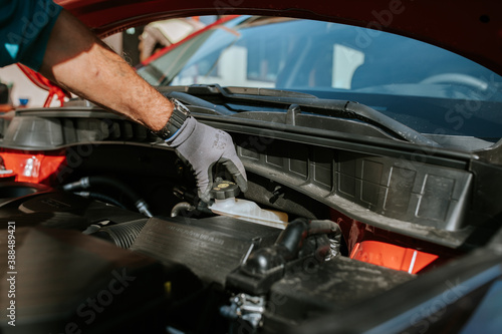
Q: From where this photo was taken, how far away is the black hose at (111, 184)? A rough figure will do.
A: 53 inches
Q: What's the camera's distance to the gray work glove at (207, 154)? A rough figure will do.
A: 41 inches
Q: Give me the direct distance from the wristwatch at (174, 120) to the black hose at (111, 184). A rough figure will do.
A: 15 inches
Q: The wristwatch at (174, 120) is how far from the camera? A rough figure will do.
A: 41 inches
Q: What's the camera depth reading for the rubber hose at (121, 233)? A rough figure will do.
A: 40 inches
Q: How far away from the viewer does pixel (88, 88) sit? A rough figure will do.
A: 38 inches
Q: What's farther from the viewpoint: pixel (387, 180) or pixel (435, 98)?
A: pixel (435, 98)
